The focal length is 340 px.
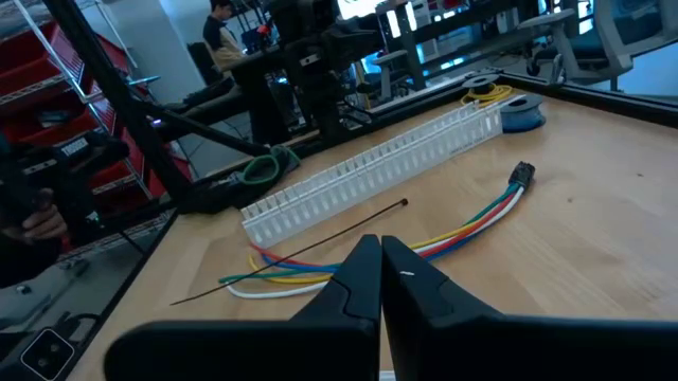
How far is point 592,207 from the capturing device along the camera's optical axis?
1.100ft

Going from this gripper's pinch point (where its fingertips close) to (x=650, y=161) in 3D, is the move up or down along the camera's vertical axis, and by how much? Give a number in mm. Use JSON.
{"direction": "up", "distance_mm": 51}

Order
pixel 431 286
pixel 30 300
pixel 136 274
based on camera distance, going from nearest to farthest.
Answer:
pixel 431 286 → pixel 136 274 → pixel 30 300

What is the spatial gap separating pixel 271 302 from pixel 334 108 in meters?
0.436

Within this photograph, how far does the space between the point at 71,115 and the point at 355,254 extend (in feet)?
7.682

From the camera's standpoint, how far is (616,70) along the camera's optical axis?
1.538 meters

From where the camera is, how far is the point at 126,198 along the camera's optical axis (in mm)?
2105

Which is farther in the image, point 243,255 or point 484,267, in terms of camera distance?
point 243,255

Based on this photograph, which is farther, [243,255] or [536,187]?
[243,255]

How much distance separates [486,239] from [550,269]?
2.69 inches

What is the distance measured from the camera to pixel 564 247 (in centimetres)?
30.4

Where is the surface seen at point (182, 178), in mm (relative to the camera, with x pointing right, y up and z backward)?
(-327, 28, -711)

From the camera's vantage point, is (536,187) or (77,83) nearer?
(536,187)

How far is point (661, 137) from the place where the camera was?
399mm

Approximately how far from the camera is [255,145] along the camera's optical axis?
2.296ft

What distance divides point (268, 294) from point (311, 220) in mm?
121

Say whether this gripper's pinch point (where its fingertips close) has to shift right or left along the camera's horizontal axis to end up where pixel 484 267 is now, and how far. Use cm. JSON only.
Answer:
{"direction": "right", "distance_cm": 12.2}

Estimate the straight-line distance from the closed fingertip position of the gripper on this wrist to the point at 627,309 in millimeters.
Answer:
233

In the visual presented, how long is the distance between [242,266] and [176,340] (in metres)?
0.432

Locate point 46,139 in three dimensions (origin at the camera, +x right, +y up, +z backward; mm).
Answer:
(-1610, 287, -1864)

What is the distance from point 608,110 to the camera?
1.585ft

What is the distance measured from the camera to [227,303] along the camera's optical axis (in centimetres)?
38.7

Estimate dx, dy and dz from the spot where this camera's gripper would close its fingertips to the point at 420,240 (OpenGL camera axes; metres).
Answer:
(0.076, -0.035, -0.270)

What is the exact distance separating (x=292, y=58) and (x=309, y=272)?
0.394 m

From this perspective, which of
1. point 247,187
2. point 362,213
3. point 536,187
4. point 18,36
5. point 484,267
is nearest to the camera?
point 484,267

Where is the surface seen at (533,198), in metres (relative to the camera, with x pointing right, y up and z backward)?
(0.214, -0.007, -0.382)

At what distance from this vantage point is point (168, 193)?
713mm
